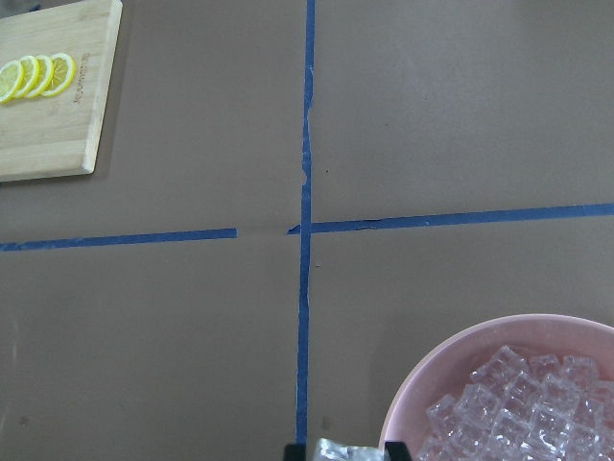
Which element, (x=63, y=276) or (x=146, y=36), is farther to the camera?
(x=146, y=36)

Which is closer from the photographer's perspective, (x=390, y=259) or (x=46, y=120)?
(x=390, y=259)

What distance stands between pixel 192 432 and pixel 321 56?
0.401 meters

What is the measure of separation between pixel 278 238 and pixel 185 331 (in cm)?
12.9

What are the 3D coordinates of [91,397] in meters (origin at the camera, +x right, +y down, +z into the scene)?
(-0.216, 0.167, 0.441)

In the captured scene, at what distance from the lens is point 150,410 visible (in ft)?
1.386

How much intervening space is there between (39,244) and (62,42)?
0.265 metres

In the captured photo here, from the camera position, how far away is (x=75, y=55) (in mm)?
557

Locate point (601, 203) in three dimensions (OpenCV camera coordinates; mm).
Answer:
(246, -22, 372)

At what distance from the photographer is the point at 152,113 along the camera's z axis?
52.1cm

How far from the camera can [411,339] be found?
38.0cm

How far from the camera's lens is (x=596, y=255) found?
14.26 inches

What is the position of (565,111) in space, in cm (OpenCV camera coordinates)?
(23.3, -10.6, 40.0)

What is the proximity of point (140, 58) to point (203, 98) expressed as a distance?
117 mm

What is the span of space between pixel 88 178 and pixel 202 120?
15.3cm

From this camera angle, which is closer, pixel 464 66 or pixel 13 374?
pixel 464 66

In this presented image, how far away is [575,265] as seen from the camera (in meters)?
0.364

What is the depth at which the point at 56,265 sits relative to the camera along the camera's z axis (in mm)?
496

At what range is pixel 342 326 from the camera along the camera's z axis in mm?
399

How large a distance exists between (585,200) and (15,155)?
61.5 cm

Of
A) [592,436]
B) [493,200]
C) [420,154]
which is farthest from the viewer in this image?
[420,154]

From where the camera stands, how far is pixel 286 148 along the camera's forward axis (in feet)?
1.517

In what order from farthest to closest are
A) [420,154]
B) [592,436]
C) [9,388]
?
[9,388], [420,154], [592,436]
